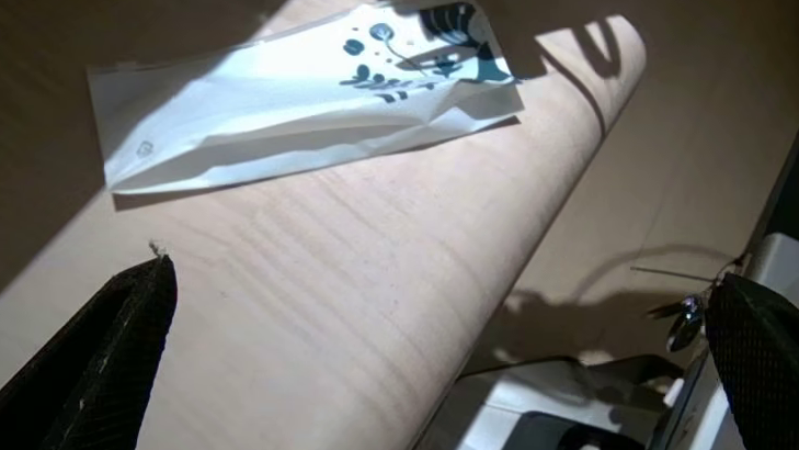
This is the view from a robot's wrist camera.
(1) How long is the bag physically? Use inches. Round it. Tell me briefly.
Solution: Around 10 inches long.
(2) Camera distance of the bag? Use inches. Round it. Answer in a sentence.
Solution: That's 17 inches.
